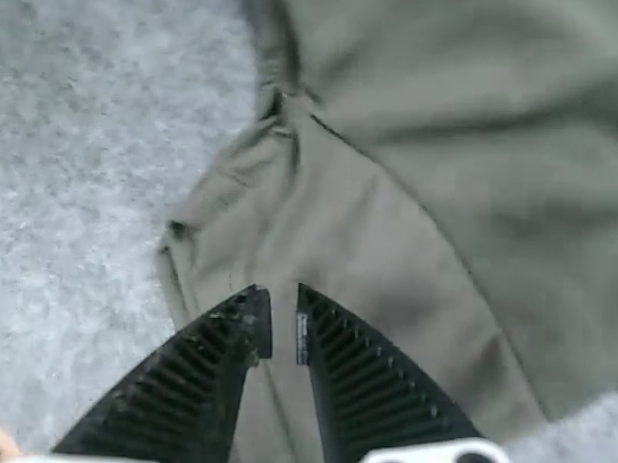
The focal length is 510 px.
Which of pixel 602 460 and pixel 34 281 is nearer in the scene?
pixel 34 281

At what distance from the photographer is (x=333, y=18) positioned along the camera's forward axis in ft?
0.470

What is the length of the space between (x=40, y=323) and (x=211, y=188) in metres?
0.066

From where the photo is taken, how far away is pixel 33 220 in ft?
0.482

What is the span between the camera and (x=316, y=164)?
155mm

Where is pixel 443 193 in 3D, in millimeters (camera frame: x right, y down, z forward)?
(42, -12, 161)

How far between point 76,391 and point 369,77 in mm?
133

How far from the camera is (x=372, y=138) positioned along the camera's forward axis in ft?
0.510

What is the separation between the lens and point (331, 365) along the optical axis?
102mm

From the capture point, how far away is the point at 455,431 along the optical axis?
0.085 metres

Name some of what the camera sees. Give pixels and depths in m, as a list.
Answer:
- sleeve (321,239): 0.159 m

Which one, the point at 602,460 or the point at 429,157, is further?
the point at 602,460

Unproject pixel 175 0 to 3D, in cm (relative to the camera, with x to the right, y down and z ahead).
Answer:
(-3.6, -6.2, 13.8)

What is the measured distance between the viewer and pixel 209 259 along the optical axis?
0.157m

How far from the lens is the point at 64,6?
0.440ft

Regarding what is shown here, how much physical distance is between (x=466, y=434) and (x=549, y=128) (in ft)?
0.369

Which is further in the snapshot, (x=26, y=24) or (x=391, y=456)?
(x=26, y=24)

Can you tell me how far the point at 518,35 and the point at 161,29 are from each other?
101 mm
